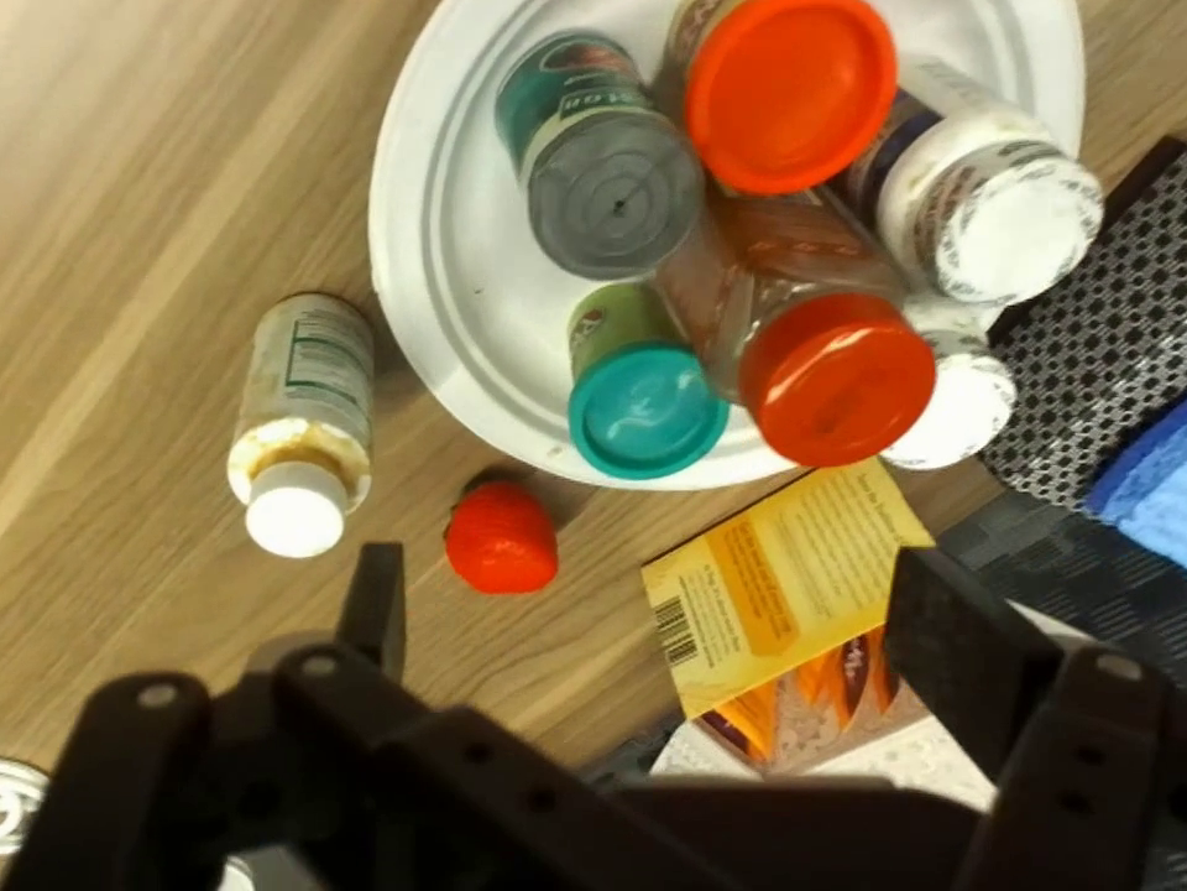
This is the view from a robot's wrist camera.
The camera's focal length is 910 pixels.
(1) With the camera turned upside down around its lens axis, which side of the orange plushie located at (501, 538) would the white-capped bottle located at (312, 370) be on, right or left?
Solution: right
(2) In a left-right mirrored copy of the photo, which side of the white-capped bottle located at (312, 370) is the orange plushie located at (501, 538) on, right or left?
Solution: left
